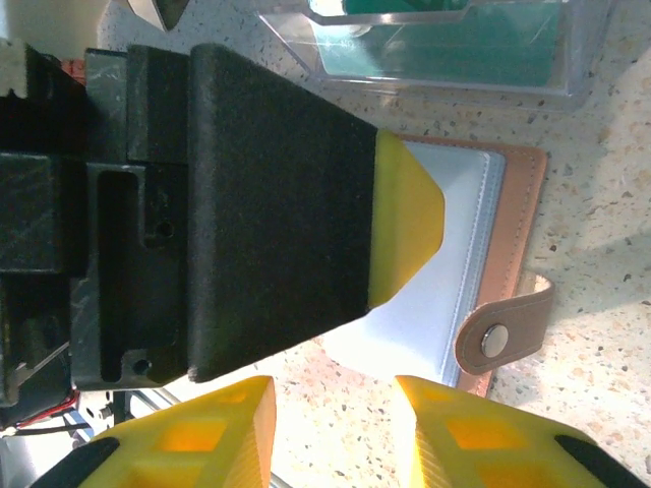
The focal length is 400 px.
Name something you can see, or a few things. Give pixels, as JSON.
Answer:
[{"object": "clear plastic sleeve", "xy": [449, 40]}]

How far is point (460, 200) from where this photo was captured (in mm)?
140

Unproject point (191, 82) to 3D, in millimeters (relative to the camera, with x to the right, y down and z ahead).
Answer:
(-23, -28, 67)

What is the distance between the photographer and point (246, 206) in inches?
2.69

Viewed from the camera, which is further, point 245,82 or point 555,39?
point 555,39

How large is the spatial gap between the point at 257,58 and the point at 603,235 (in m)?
0.171

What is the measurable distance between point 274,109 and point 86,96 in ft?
0.128

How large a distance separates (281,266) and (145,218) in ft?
0.082

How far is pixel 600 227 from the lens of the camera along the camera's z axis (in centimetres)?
12.4

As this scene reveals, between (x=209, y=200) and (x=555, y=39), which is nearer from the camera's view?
(x=209, y=200)

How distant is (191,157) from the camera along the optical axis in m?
0.068

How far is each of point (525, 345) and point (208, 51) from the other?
0.402 feet

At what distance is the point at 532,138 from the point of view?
132mm

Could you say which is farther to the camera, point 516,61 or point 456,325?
point 456,325

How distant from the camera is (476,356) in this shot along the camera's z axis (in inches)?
4.42

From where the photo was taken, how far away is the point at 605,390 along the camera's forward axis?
129mm

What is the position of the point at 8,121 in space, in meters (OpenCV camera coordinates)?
(-0.053, -0.021, 0.066)

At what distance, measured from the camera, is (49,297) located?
0.238 feet
